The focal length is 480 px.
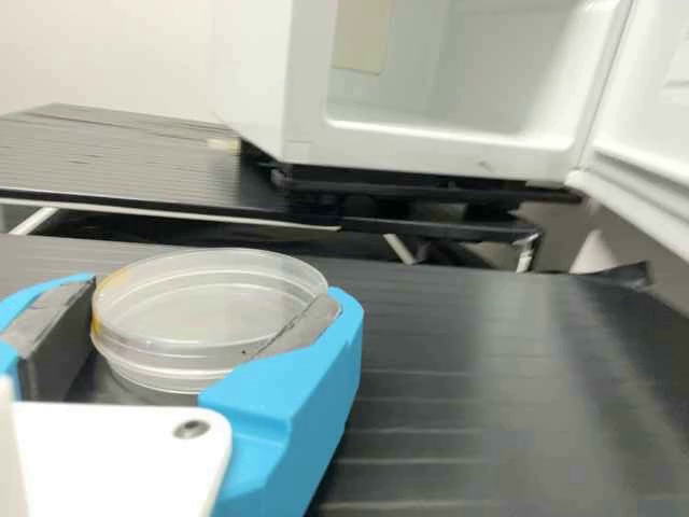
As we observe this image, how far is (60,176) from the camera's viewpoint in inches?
15.39

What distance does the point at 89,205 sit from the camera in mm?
352

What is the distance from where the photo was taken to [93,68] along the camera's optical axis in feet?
2.937

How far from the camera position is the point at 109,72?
35.53 inches

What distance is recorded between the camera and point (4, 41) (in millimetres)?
855

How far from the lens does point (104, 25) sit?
2.870 ft

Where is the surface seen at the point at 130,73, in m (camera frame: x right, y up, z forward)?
(-0.397, 0.343, 0.910)

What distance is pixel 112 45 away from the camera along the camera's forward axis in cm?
88.8

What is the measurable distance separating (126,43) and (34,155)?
1.835 ft

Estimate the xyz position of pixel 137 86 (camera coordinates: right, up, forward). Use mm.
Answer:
(-390, 322, 920)

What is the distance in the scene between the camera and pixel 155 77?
92.1 cm

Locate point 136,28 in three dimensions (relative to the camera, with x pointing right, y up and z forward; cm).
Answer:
(-37.7, 41.6, 88.6)

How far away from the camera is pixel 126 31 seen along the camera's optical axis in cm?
88.5
